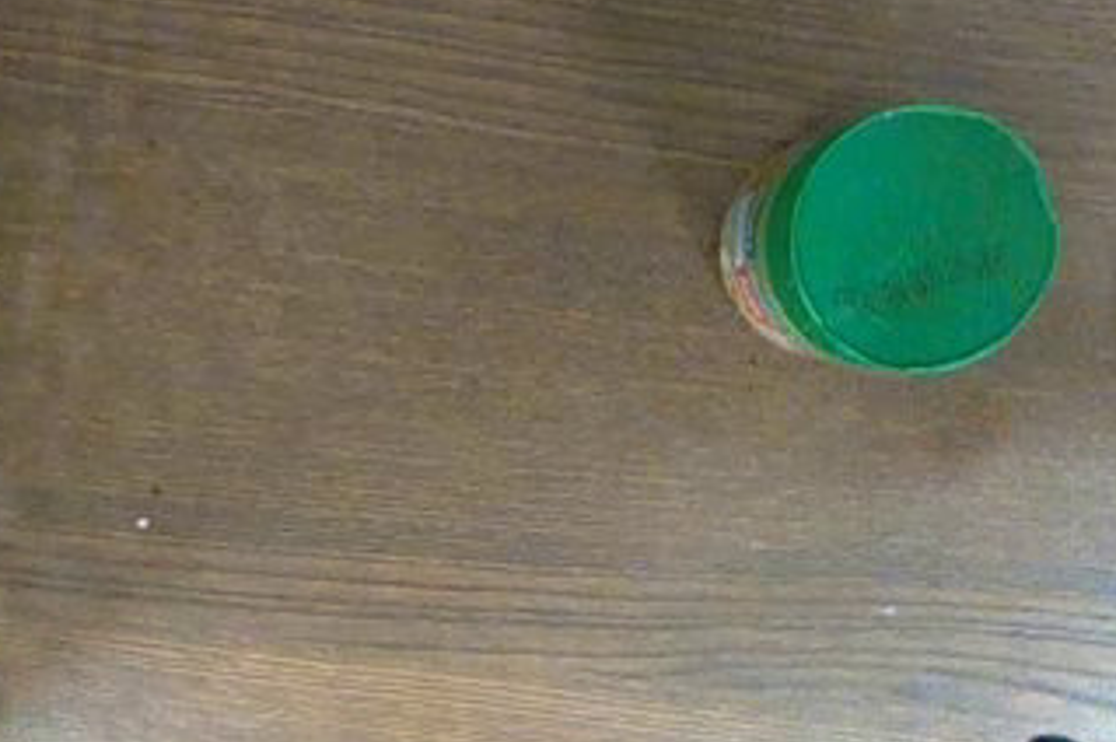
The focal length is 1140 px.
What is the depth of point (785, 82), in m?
0.355
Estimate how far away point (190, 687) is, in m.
0.379
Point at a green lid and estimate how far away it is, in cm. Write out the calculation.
Location: (914, 225)
Edge pixels: (771, 290), (1047, 198)
Size in the image = √((1047 − 771)² + (290 − 198)²) = 291 px
Actual size ≈ 6.9 cm
Distance = focal length × actual size / size in the image = 1140 × 6.9 / 291 = 27.0 cm
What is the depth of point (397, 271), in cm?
36.4
